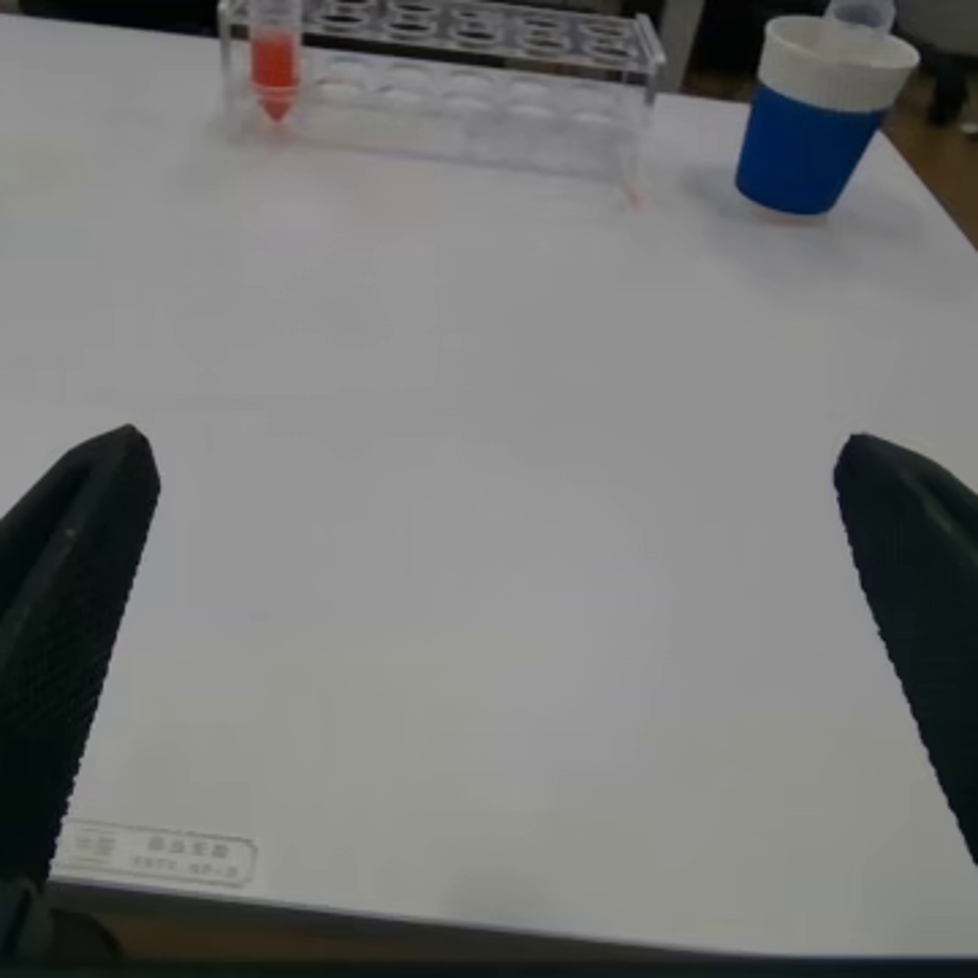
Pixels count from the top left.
in this photo, which way does the paper cup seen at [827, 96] have to slide to end up at the test tube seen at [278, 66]: right or left?
left
If the fingers spread to 30 millimetres, is the paper cup too wide for them?
Yes
